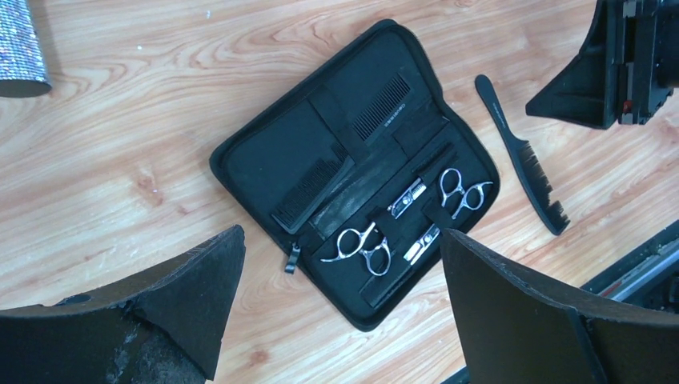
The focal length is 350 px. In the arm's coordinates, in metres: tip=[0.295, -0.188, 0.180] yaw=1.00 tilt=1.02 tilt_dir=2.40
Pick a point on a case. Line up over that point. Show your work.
Case: at (361, 134)
Where the gripper would land: (293, 233)
Offset right in the picture ≈ 0.059 m
Offset up in the picture ≈ 0.093 m
Picture right, in the arm's axes = (cos(yaw), sin(yaw)) = (cos(1.00), sin(1.00)) = (0.540, 0.841)
Picture up, in the arm's axes = (-sin(yaw), cos(yaw)) = (-0.841, 0.540)
Move = offset right · picture right + offset up · picture up = 0.059 · (0.540, 0.841) + 0.093 · (-0.841, 0.540) = (-0.046, 0.100) m
New position = tip + move = (0.295, -0.188) + (-0.046, 0.100) = (0.249, -0.088) m
Distance to move = √((-0.046)² + 0.100²) = 0.110 m
Lined up before the move (within 0.02 m)? 0.110 ≥ 0.02, so no
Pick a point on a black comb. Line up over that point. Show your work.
Black comb: at (533, 180)
Where the gripper would land: (293, 233)
Offset right in the picture ≈ 0.275 m
Offset up in the picture ≈ 0.064 m
Picture right, in the arm's axes = (cos(yaw), sin(yaw)) = (cos(1.00), sin(1.00)) = (0.540, 0.841)
Picture up, in the arm's axes = (-sin(yaw), cos(yaw)) = (-0.841, 0.540)
Move = offset right · picture right + offset up · picture up = 0.275 · (0.540, 0.841) + 0.064 · (-0.841, 0.540) = (0.095, 0.266) m
New position = tip + move = (0.295, -0.188) + (0.095, 0.266) = (0.390, 0.078) m
Distance to move = √(0.095² + 0.266²) = 0.282 m
Lined up before the move (within 0.02 m)? 0.282 ≥ 0.02, so no
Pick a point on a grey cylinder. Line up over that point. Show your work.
Grey cylinder: at (24, 80)
Where the gripper would land: (293, 233)
Offset right in the picture ≈ -0.188 m
Offset up in the picture ≈ 0.102 m
Picture right, in the arm's axes = (cos(yaw), sin(yaw)) = (cos(1.00), sin(1.00)) = (0.540, 0.841)
Picture up, in the arm's axes = (-sin(yaw), cos(yaw)) = (-0.841, 0.540)
Move = offset right · picture right + offset up · picture up = -0.188 · (0.540, 0.841) + 0.102 · (-0.841, 0.540) = (-0.187, -0.103) m
New position = tip + move = (0.295, -0.188) + (-0.187, -0.103) = (0.108, -0.291) m
Distance to move = √((-0.187)² + (-0.103)²) = 0.213 m
Lined up before the move (within 0.02 m)? 0.213 ≥ 0.02, so no
